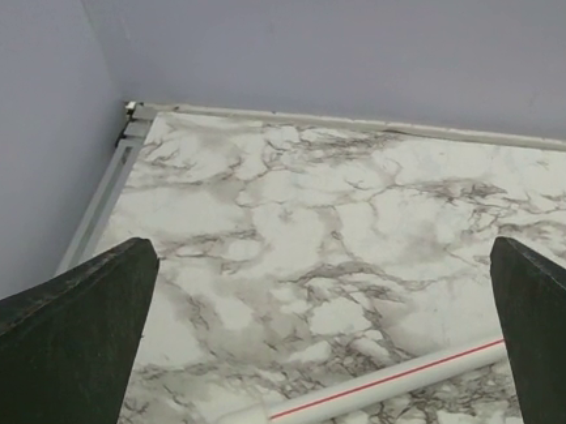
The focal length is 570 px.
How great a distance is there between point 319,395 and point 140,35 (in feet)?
1.481

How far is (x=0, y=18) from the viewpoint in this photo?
0.524m

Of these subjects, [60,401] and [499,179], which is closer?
[60,401]

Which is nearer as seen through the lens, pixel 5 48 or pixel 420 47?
pixel 5 48

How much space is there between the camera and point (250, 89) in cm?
70.9

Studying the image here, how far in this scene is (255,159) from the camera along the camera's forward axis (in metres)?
0.677

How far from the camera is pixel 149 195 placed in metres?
0.657

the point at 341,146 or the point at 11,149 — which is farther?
the point at 341,146

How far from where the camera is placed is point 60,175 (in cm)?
64.9

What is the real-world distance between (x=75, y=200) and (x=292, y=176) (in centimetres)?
25.3

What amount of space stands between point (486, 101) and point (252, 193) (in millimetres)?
294

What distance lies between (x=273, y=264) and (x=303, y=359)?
0.348ft

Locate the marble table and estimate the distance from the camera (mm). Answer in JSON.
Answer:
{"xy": [339, 198], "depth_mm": 635}

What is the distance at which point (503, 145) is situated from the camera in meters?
0.662

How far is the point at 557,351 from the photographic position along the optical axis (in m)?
0.101

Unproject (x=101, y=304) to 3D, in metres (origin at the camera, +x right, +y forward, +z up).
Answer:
(-0.036, 0.121, -0.019)

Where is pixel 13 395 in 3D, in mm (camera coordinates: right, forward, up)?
(-40, 91, -27)

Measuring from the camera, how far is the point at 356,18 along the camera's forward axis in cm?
58.5
